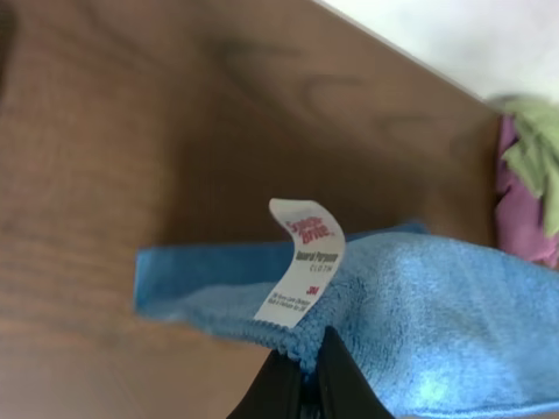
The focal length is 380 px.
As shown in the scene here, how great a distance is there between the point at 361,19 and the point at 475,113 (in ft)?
0.746

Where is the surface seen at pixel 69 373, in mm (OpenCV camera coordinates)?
(-138, 108, 257)

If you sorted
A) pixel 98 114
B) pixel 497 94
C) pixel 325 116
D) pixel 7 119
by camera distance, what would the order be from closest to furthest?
pixel 7 119 < pixel 98 114 < pixel 325 116 < pixel 497 94

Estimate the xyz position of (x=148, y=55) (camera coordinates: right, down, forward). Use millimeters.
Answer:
(-102, -121, 302)

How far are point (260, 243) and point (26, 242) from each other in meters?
0.167

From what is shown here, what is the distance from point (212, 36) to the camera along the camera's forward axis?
1.087ft

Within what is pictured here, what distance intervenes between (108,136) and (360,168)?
0.243 meters

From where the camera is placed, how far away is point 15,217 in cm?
25.1

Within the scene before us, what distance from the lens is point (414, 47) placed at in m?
0.463

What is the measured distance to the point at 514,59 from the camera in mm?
476

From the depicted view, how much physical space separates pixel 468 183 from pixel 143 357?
44.1 centimetres

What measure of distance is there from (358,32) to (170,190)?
0.920 ft

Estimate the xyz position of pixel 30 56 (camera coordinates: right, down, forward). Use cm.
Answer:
(-16.7, -10.3, 26.3)

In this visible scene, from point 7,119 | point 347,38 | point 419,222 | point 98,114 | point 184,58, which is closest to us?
point 7,119

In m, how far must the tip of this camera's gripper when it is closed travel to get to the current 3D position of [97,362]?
0.225

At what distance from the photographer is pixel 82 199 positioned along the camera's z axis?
27.0 centimetres

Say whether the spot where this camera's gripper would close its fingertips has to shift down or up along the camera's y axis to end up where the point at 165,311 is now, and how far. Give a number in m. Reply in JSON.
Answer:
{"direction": "down", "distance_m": 0.040}

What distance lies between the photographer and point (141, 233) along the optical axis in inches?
11.31

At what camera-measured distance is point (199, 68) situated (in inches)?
12.69

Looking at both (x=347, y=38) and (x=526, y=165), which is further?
(x=526, y=165)

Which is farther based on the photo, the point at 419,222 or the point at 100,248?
the point at 419,222

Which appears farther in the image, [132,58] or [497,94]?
[497,94]

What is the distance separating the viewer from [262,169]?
1.125 feet

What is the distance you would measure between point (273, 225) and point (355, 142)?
13.6 cm

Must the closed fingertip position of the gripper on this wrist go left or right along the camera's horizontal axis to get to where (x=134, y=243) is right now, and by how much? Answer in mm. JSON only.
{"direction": "left", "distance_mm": 111}

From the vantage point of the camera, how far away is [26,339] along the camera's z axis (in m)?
0.248

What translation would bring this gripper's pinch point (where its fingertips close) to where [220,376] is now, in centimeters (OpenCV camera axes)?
(-5.2, 10.1, 21.1)
